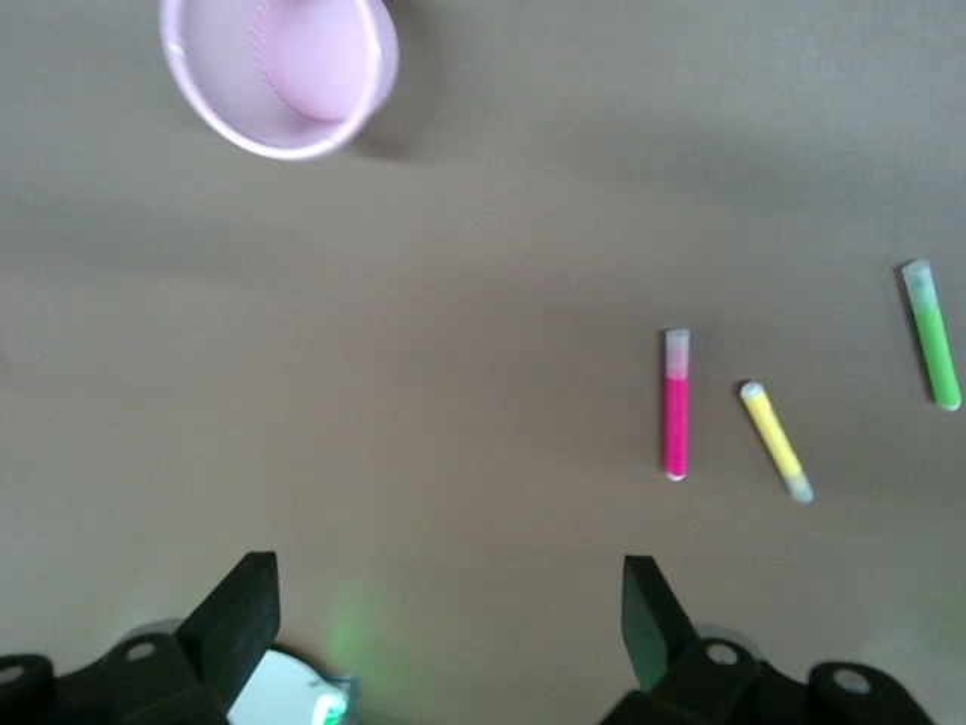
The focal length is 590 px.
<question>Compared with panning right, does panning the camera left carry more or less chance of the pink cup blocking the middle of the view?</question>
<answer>More.</answer>
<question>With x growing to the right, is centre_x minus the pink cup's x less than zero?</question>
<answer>No.</answer>
